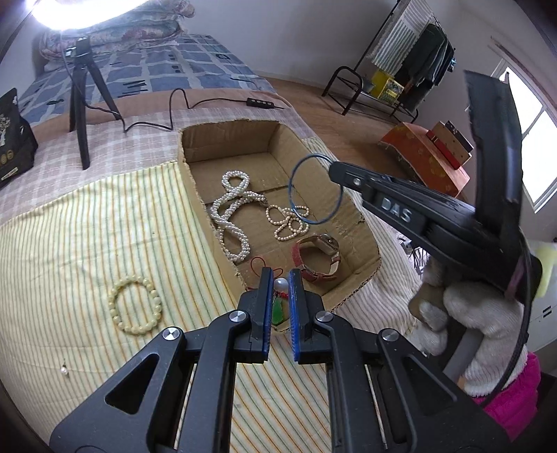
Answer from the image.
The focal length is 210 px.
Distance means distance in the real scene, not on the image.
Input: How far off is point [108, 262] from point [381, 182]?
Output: 25.7 centimetres.
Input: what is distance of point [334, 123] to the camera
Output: 141.1 centimetres.
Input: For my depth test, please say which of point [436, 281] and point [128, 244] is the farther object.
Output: Point [128, 244].
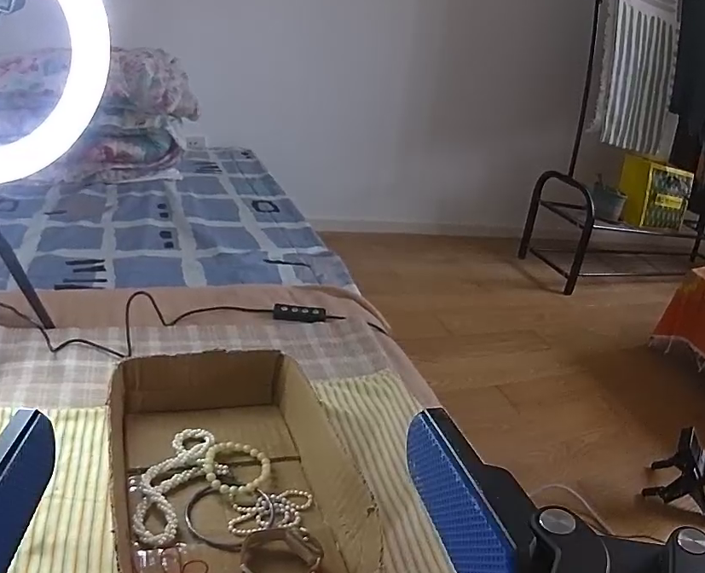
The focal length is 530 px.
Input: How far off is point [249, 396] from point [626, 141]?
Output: 188.0 centimetres.
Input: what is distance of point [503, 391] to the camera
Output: 121.7 centimetres.
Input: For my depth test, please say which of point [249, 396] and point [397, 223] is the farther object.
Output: Point [397, 223].
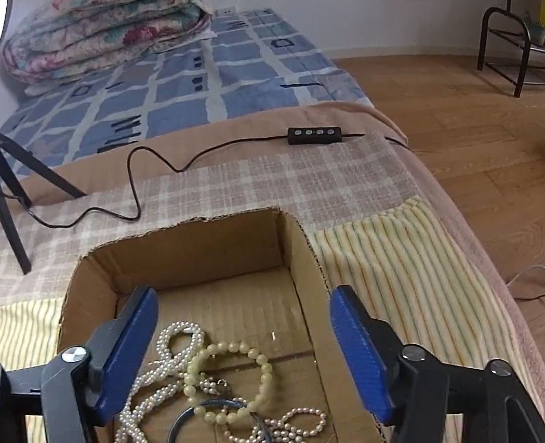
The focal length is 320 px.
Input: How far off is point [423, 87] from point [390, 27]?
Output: 45.6 centimetres.
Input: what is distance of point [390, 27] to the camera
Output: 135.4 centimetres.
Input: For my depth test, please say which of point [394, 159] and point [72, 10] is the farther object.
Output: Point [72, 10].
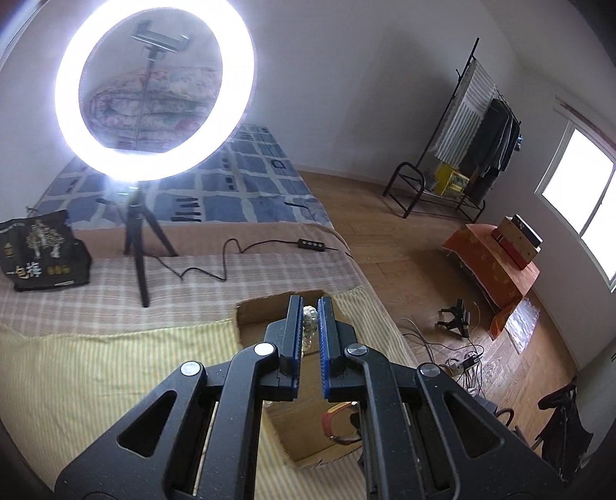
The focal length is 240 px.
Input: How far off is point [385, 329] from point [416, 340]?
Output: 57.8 centimetres.
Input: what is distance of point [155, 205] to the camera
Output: 53.7 centimetres.
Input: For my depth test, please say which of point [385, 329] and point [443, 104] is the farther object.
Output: Point [443, 104].
